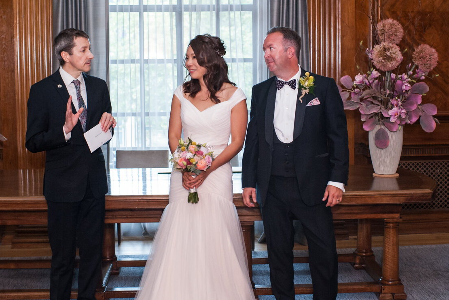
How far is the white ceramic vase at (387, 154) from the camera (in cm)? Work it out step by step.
Endpoints: (383, 127), (383, 176)
Real span ~ 38.0 cm
Apparent span = 176 - 127 = 49 px
Focal length ~ 560 px
Distance from the camera = focal length * real span / apparent span = 560 * 38.0 / 49 = 434.3 cm
